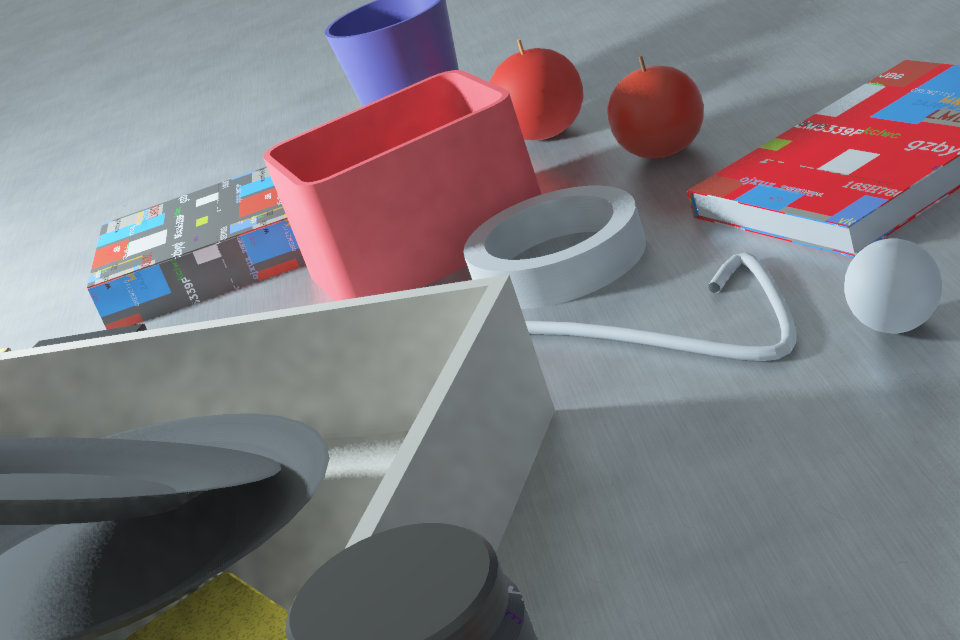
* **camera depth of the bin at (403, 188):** 88.9 cm.
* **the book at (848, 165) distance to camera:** 83.6 cm.
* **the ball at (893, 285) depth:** 67.8 cm.
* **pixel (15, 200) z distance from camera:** 134.3 cm.
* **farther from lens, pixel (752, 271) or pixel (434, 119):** Pixel (434, 119).
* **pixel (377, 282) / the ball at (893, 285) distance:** 32.9 cm.
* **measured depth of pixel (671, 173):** 94.8 cm.
